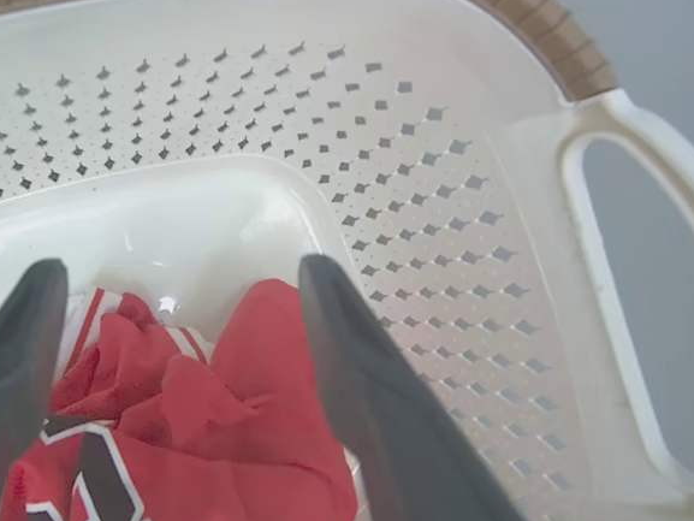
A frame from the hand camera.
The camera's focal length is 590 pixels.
Need to know the nearer one: the point at (x=353, y=99) or the point at (x=684, y=98).
the point at (x=353, y=99)
Say whether the point at (x=271, y=160) sits closer to the lens than the point at (x=306, y=35) does.
no
how far away is the point at (x=692, y=41) from the camera in this shot
381mm
How far do you reckon the point at (x=353, y=99) is from the point at (x=254, y=170)?
67mm
